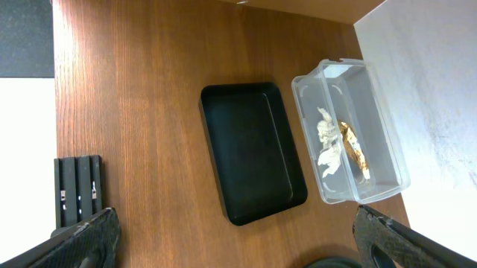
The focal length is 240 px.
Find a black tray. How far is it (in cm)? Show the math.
Pixel: (256, 162)
Edge pixels: (234, 84), (269, 214)
Apparent span = √((269 − 234)² + (214 − 84)²) = 135 px
Actual span ≈ 28.0 cm
Distance from the camera = focal length × actual span ÷ apparent span = 240 × 28.0 ÷ 135 = 49.8 cm
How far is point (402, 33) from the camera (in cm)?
65.2
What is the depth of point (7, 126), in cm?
37.7
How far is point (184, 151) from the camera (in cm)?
45.7
